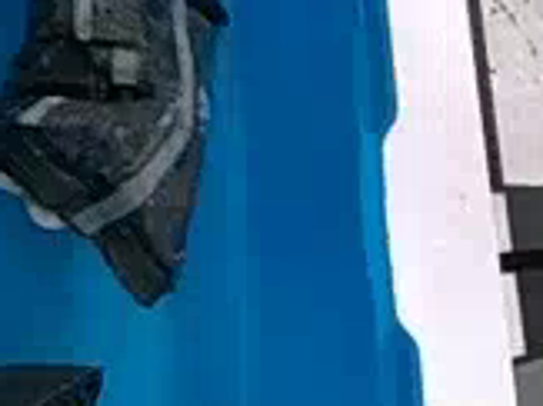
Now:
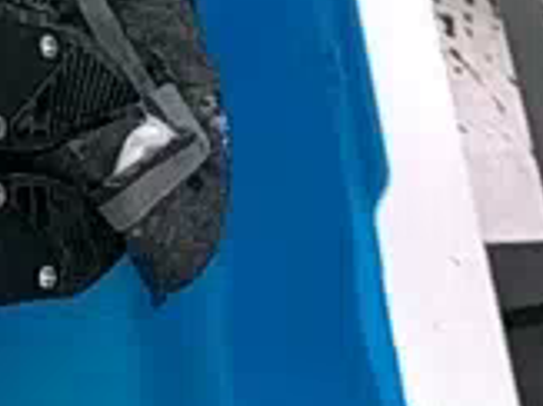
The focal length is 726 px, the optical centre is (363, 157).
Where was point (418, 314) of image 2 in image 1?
[420, 239]
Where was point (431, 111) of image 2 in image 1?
[450, 54]
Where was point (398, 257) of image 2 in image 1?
[405, 187]
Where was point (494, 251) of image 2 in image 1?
[511, 192]
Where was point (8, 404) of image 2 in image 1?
[60, 279]
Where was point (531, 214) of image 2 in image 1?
out of view
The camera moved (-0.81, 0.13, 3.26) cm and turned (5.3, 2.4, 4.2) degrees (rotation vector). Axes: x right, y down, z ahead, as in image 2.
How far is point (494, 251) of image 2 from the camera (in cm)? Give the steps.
In image 1: (511, 192)
Lens distortion: small
Corrected for the turn = (511, 192) rotated by (-5.3, -2.4, -4.2) degrees = (485, 249)
Parallax in x = 485 − 494 = -9 px, too small to triangulate
Depth ≈ 189.9 cm
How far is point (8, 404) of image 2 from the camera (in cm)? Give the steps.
In image 1: (60, 279)
Lens distortion: small
Corrected for the turn = (60, 279) rotated by (-5.3, -2.4, -4.2) degrees = (29, 376)
Parallax in y = 376 − 404 = -28 px
Pixels from centre = 376 − 157 = 219 px
Depth = (focal length × move down − pixels from centre × move ahead) ÷ parallax = (726 × 0.13 − 219 × 3.26) ÷ (-28) = (94.38 − 713.94) ÷ (-28) = -619.56 ÷ (-28) = 22.1 cm
